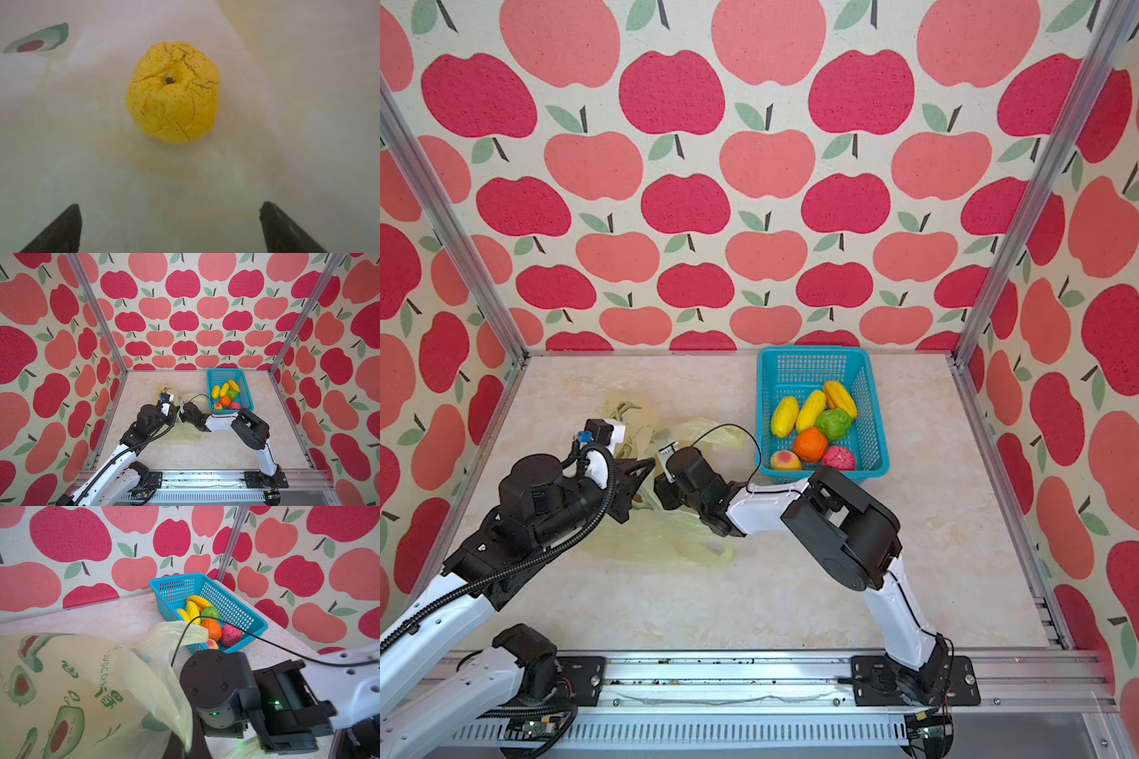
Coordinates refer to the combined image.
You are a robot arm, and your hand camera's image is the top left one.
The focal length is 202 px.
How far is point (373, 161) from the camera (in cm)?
15.4
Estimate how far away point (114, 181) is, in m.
0.161
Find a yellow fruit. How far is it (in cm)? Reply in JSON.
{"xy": [172, 93], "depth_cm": 13.2}
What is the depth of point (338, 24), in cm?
23.7
